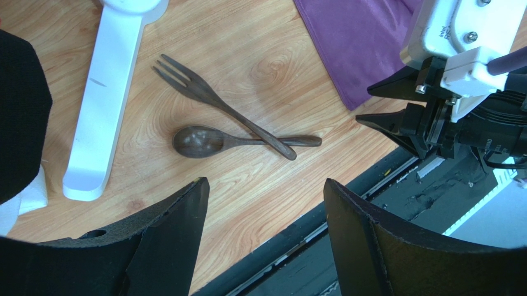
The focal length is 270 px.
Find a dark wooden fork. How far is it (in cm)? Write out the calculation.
Location: (196, 89)
Opposite edges: (158, 63), (296, 155)
Apparent size = sqrt((296 - 158)^2 + (155 - 63)^2) = 166 px
True size: about 16.3 cm
Depth = focal length * true size / apparent size = 270 * 16.3 / 166 = 26.5 cm
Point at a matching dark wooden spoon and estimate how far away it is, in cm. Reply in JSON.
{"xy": [200, 141], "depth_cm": 25.2}
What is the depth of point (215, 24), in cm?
26.2
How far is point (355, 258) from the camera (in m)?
0.10
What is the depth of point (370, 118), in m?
0.27
